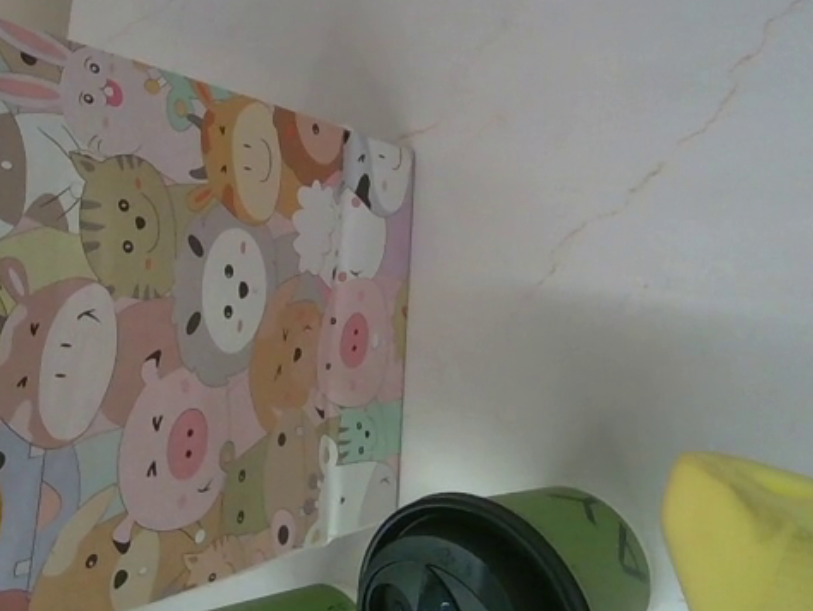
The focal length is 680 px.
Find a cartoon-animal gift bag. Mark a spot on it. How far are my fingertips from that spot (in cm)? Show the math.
Where the fingertips would meet: at (330, 486), depth ≈ 9.4 cm
Cartoon-animal gift bag: at (143, 280), depth ≈ 24.8 cm
Forward = object depth − fingertip depth = 24.8 − 9.4 = 15.4 cm
Right of the fingertips ≈ -6.7 cm
Down from the fingertips ≈ -2.1 cm
Total distance = √(forward² + right² + down²) = √(15.4² + (-6.7)² + (-2.1)²) = 16.9 cm
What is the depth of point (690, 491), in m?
0.088
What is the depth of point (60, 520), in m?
0.226
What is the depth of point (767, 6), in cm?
27.8
